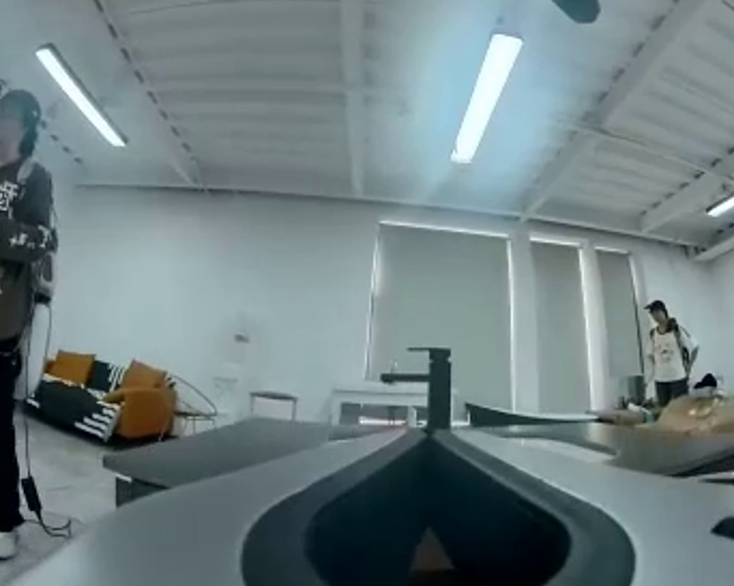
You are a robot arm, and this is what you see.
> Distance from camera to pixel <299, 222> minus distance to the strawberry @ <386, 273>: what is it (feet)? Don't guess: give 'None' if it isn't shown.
None
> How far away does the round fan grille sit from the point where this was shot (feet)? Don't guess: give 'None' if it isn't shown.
None
